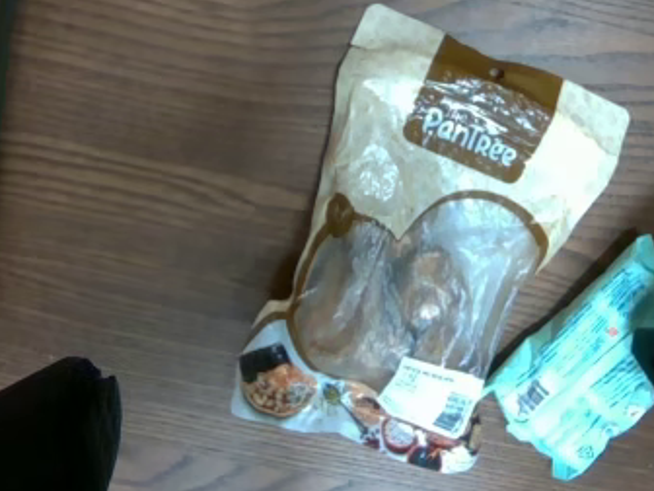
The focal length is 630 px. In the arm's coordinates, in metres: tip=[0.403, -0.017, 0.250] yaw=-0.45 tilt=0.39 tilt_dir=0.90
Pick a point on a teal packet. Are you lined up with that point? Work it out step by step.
Teal packet: pixel (573, 388)
Going straight down, the gripper lands at: (370, 203)
Offset right in the image ≈ 0.111 m
Offset up in the image ≈ -0.103 m
Image right, in the arm's axes = (cos(yaw), sin(yaw)) = (cos(-0.45), sin(-0.45)) = (0.900, -0.435)
Image up, in the arm's axes = (-sin(yaw), cos(yaw)) = (0.435, 0.900)
Move = offset right × image right + offset up × image up = 0.111 × (0.900, -0.435) + (-0.103) × (0.435, 0.900) = (0.055, -0.141) m
Target = tip + move = (0.403, -0.017) + (0.055, -0.141) = (0.458, -0.158) m
Length of the move = √(0.055² + (-0.141)²) = 0.151 m
Lined up (within 0.02 m)? 0.151 ≥ 0.02, so no
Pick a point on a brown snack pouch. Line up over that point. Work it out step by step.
Brown snack pouch: pixel (473, 143)
Going straight down, the gripper lands at: (370, 203)
Offset right in the image ≈ 0.054 m
Offset up in the image ≈ 0.031 m
Image right, in the arm's axes = (cos(yaw), sin(yaw)) = (cos(-0.45), sin(-0.45)) = (0.900, -0.435)
Image up, in the arm's axes = (-sin(yaw), cos(yaw)) = (0.435, 0.900)
Move = offset right × image right + offset up × image up = 0.054 × (0.900, -0.435) + 0.031 × (0.435, 0.900) = (0.062, 0.004) m
Target = tip + move = (0.403, -0.017) + (0.062, 0.004) = (0.465, -0.013) m
Length of the move = √(0.062² + 0.004²) = 0.062 m
Lined up before moving (within 0.02 m)? 0.062 ≥ 0.02, so no
